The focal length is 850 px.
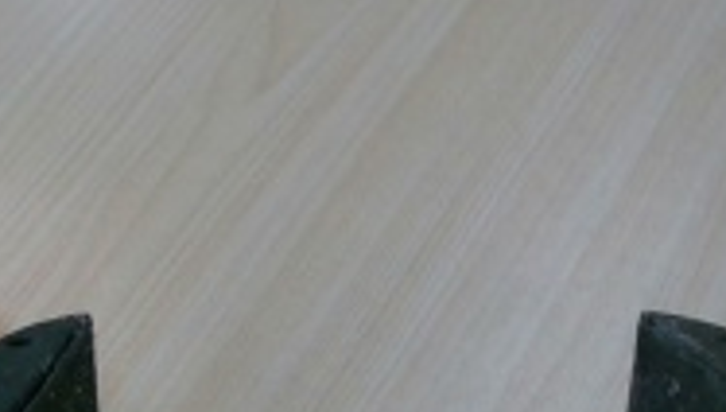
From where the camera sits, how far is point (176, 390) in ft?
0.79

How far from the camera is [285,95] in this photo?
12.80 inches

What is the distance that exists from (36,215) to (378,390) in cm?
15.9

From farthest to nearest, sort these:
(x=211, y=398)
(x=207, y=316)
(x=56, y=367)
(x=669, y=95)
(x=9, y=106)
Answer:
1. (x=9, y=106)
2. (x=669, y=95)
3. (x=207, y=316)
4. (x=211, y=398)
5. (x=56, y=367)

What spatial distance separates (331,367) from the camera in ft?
0.77

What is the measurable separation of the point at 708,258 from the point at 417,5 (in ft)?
0.53

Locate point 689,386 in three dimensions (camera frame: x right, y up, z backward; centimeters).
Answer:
(3.4, -1.9, -8.9)

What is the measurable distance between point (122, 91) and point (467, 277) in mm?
182

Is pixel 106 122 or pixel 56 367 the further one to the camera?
pixel 106 122

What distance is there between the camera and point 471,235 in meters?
0.26

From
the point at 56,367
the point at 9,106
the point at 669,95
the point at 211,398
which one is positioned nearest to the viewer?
the point at 56,367

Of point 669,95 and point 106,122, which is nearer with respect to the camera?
point 669,95

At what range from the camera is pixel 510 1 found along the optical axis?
0.33 metres

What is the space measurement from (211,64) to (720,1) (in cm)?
18.9

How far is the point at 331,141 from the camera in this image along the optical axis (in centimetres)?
30.1

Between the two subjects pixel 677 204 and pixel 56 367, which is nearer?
pixel 56 367

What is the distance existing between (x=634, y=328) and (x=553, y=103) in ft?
0.31

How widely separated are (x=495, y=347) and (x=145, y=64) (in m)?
0.21

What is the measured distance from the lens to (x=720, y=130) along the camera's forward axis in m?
0.27

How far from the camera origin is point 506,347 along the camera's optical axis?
22.7 cm

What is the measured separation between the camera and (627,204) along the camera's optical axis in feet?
0.83

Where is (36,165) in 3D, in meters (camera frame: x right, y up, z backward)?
(-0.131, 0.016, -0.332)

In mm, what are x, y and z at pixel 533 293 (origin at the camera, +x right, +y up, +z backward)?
(47, -25, -238)
